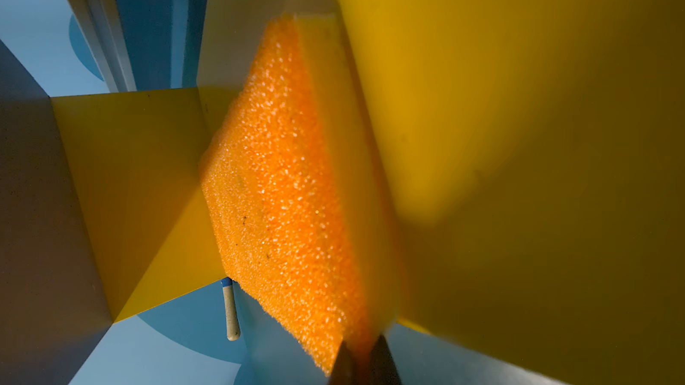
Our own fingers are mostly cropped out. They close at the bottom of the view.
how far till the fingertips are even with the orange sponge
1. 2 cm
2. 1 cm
1. 2 cm
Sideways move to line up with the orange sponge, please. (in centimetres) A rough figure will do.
left by 2 cm
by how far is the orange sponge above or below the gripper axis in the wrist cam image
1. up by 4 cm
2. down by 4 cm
1. up by 4 cm
